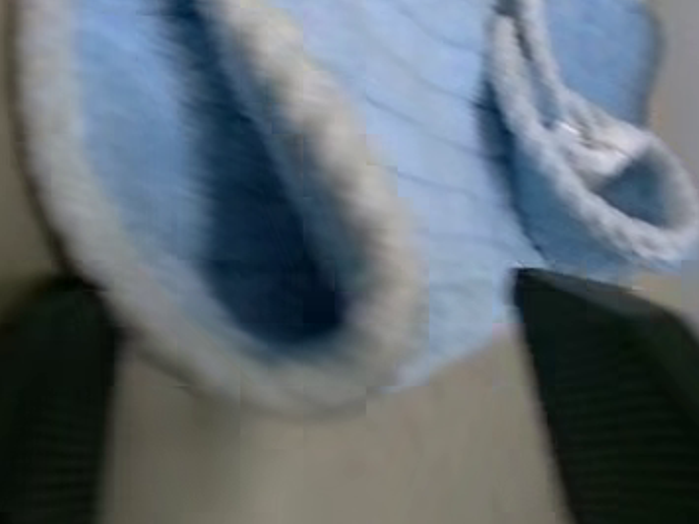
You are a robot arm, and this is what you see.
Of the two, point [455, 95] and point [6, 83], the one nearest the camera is point [6, 83].
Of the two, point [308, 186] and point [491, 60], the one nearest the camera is point [308, 186].
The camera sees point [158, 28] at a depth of 100 mm.
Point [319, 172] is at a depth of 95 mm.
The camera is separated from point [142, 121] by 97 mm.
